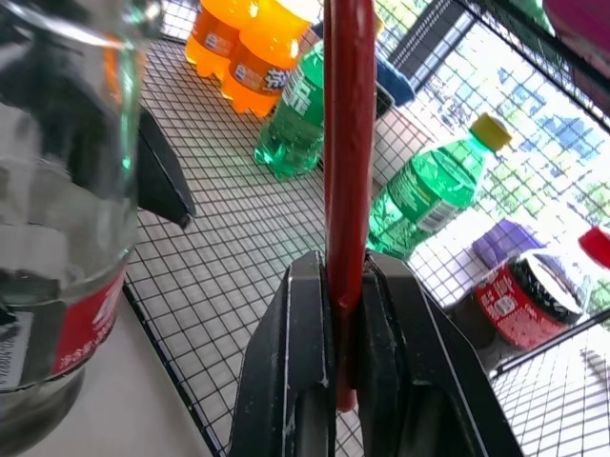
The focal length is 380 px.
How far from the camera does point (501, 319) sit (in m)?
0.274

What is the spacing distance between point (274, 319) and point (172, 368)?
0.135 meters

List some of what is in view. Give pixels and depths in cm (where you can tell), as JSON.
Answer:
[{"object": "red bottle opener", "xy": [348, 171], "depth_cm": 6.1}, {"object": "red label band", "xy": [81, 319]}]

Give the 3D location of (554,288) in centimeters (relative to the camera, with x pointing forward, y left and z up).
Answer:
(25.8, -17.5, -4.2)

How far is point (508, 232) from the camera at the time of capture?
0.495m

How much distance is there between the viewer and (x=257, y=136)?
1.220ft

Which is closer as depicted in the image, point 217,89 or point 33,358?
point 33,358

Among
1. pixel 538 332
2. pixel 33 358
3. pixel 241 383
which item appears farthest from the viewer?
pixel 538 332

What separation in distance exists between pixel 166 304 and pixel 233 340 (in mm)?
41

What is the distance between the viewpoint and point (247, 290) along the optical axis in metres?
0.237

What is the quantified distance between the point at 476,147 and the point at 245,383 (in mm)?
276

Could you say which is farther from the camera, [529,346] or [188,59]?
[188,59]

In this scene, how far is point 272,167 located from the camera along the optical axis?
1.108 feet

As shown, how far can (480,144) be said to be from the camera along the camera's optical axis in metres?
0.281

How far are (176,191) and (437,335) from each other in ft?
0.314

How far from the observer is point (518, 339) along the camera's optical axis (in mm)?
272

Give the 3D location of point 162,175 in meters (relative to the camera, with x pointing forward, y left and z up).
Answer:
(0.125, 0.046, 0.017)

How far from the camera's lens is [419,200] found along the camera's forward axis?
0.941ft
